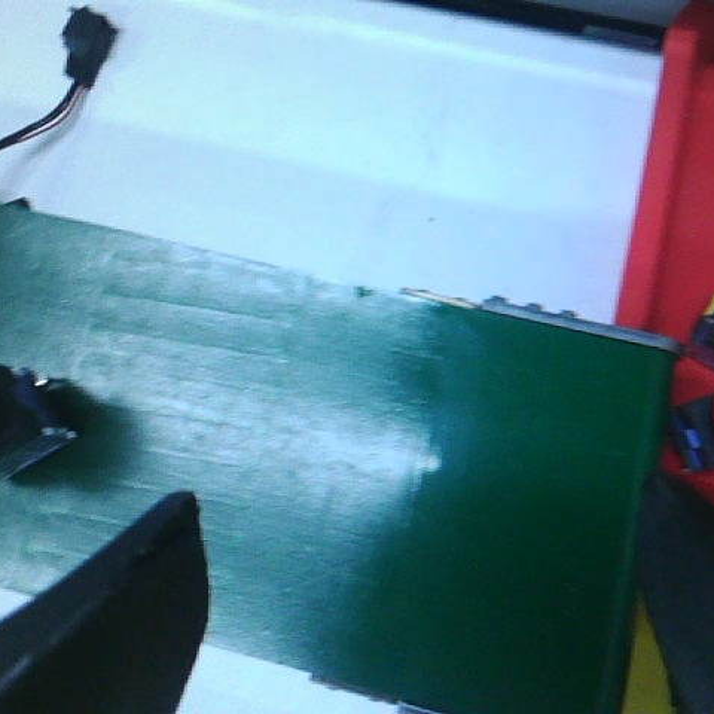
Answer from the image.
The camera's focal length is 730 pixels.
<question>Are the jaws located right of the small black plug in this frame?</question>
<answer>Yes</answer>
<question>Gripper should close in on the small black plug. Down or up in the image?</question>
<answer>Up</answer>
